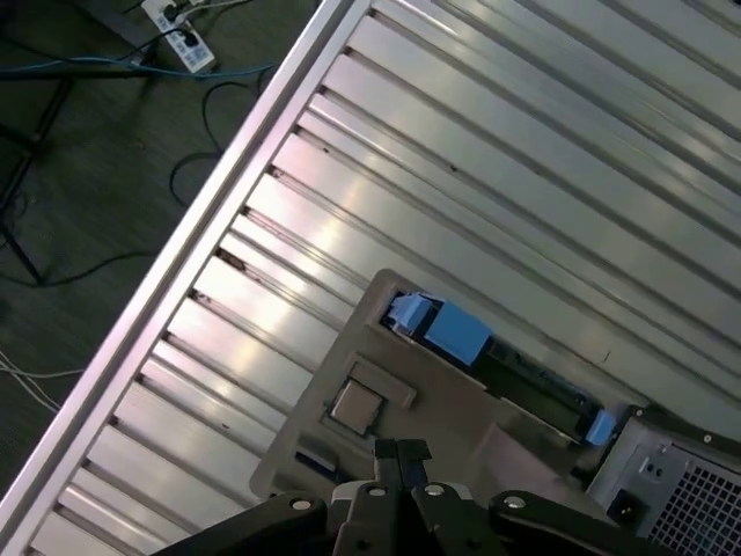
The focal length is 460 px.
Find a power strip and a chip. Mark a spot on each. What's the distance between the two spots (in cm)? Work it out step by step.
Power strip: at (186, 48), depth ≈ 121.2 cm
Chip: at (357, 403), depth ≈ 35.6 cm
Gap in the image plane ≈ 86.1 cm
Depth gap = 121.2 - 35.6 = 85.6 cm
Straight-line distance = √(gap in the image plane² + depth gap²) = √(86.1² + 85.6²) = 121.4 cm
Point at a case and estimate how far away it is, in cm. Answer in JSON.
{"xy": [672, 475], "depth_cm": 32.0}
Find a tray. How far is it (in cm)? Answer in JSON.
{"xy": [463, 405], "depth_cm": 36.7}
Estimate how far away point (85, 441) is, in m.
0.364
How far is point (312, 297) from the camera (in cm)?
37.6
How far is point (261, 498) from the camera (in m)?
0.353
